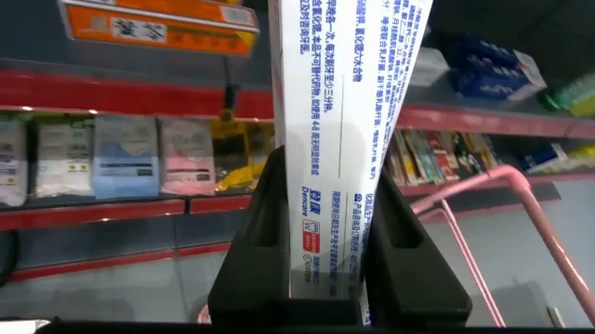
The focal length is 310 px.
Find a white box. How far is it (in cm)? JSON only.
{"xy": [430, 69], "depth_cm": 49.2}
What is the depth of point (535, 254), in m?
1.84
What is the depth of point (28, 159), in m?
0.61
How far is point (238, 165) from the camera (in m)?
0.74
